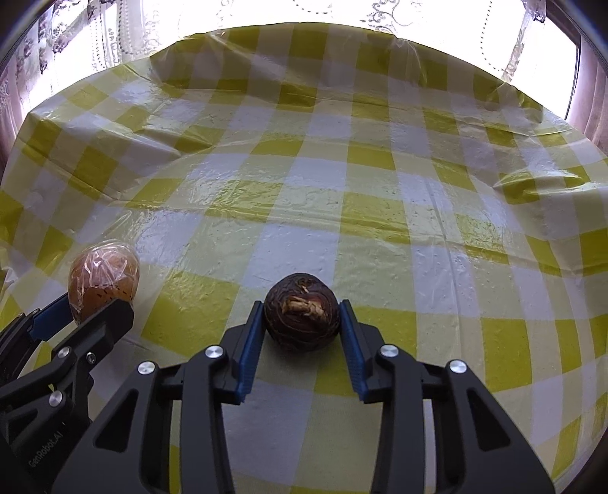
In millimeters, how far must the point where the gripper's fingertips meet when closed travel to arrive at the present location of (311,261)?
42

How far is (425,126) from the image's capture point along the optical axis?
0.276 m

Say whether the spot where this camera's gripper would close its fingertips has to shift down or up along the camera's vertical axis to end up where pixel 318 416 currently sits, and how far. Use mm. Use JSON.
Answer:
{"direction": "down", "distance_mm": 48}

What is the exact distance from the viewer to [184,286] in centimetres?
14.4

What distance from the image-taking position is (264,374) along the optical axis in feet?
0.366

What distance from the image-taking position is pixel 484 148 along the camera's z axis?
246 mm

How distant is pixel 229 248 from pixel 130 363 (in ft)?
0.360

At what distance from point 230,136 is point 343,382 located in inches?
12.09

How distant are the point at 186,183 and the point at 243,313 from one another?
0.165 m

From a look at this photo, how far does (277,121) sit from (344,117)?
95 mm

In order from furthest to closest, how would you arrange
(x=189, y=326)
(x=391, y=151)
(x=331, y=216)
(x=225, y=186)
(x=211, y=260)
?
(x=391, y=151) → (x=225, y=186) → (x=331, y=216) → (x=211, y=260) → (x=189, y=326)

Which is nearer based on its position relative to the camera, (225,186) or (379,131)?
(225,186)

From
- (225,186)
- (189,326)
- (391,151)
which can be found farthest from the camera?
(391,151)

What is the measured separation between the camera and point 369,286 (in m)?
0.146

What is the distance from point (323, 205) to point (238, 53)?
12.77 inches

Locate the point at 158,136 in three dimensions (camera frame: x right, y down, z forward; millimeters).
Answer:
(-195, -153, 245)

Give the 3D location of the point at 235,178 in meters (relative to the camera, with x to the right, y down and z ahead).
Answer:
(-0.068, -0.072, 0.223)

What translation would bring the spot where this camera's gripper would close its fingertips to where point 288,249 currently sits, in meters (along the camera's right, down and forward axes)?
(-0.011, -0.037, 0.036)

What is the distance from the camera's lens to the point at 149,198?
0.208m

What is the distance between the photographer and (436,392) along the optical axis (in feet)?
0.206

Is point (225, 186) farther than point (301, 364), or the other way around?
point (225, 186)

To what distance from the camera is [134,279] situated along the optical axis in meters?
0.104

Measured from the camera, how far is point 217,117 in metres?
0.291

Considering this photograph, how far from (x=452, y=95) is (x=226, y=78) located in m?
0.385

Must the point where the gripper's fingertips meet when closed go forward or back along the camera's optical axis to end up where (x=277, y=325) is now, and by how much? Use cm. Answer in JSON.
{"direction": "back", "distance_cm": 2.3}

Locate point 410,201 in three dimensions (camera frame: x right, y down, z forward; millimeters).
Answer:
(102, -46, 202)

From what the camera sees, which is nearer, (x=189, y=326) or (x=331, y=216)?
(x=189, y=326)
